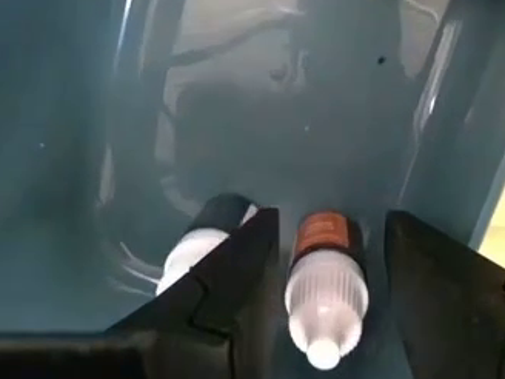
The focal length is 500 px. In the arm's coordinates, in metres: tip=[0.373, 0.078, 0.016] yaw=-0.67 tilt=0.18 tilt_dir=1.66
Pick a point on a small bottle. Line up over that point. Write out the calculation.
Small bottle: pixel (325, 288)
Spot straight below the gripper: (339, 233)
Error right in the picture ≈ -0.002 m
Error up in the picture ≈ -0.004 m
Picture right, in the arm's axes = (cos(yaw), sin(yaw)) = (cos(-0.67), sin(-0.67)) = (0.784, -0.621)
Picture up, in the arm's axes = (-sin(yaw), cos(yaw)) = (0.621, 0.784)
Move = error right * picture right + error up * picture up = -0.002 * (0.784, -0.621) + (-0.004) * (0.621, 0.784) = (-0.004, -0.002) m
New position = tip + move = (0.373, 0.078) + (-0.004, -0.002) = (0.369, 0.076) m
Length of the move = sqrt((-0.004)^2 + (-0.002)^2) = 0.004 m
Lined up already (within 0.02 m)? 0.004 < 0.02, so yes
